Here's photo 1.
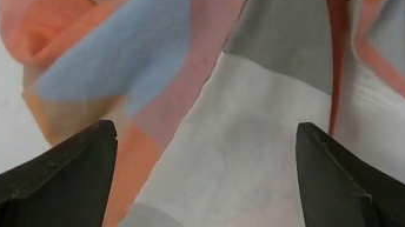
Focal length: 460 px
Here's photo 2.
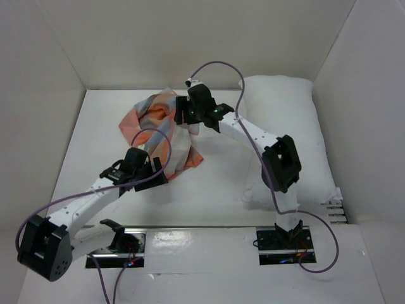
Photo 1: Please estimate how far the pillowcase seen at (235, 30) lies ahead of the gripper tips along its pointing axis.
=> ~73 mm
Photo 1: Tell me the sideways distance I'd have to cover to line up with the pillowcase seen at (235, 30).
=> right 12 mm
